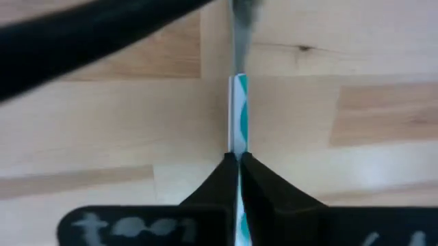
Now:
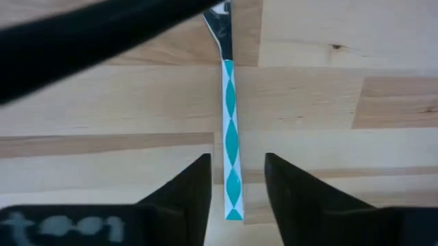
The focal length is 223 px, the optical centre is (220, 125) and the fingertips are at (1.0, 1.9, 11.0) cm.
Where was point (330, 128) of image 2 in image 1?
[302, 149]
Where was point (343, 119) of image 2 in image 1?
[318, 137]
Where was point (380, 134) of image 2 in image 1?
[361, 152]
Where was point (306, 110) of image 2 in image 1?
[271, 130]
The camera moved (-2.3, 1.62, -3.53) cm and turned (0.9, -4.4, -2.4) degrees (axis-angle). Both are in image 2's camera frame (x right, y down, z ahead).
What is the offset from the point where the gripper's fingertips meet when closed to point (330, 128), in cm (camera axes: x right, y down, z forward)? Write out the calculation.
Match in image 1: (302, 149)
Lens distortion: small
With the camera's turn undone = (302, 149) rotated by (-0.9, 4.4, 2.4) degrees = (321, 157)
Disparity in y = 157 - 128 = 29 px
Pixels from centre = 157 - 125 = 32 px
Depth = (focal length × move down - pixels from centre × move ahead) / disparity = (223 × 1.62 - 32 × (-3.53)) / 29 = (361.26 - (-112.96)) / 29 = 474.22 / 29 = 16.4 cm
Right of the camera = (x - centre x) × depth / focal length = (330 - 220) × 16.4 / 223 = 8.1 cm
Down from the camera = (y - centre y) × depth / focal length = (128 - 125) × 16.4 / 223 = 0.2 cm
Offset = (right, down, depth) - fingertips = (8.1, 0.2, 16.4) - (1.0, 1.9, 11.0) = (7.1, -1.7, 5.4) cm
Is that point where the fingertips would close? no
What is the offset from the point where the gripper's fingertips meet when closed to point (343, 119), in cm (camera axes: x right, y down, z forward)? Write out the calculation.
Match in image 1: (318, 137)
Lens distortion: small
With the camera's turn undone = (318, 137) rotated by (-0.9, 4.4, 2.4) degrees = (339, 146)
Disparity in y = 146 - 119 = 27 px
Pixels from centre = 146 - 125 = 21 px
Depth = (focal length × move down - pixels from centre × move ahead) / disparity = (223 × 1.62 - 21 × (-3.53)) / 27 = (361.26 - (-74.13)) / 27 = 435.39 / 27 = 16.1 cm
Right of the camera = (x - centre x) × depth / focal length = (343 - 220) × 16.1 / 223 = 8.9 cm
Down from the camera = (y - centre y) × depth / focal length = (119 - 125) × 16.1 / 223 = -0.4 cm
Offset = (right, down, depth) - fingertips = (8.9, -0.4, 16.1) - (1.0, 1.9, 11.0) = (7.9, -2.3, 5.1) cm
Is that point where the fingertips would close? no
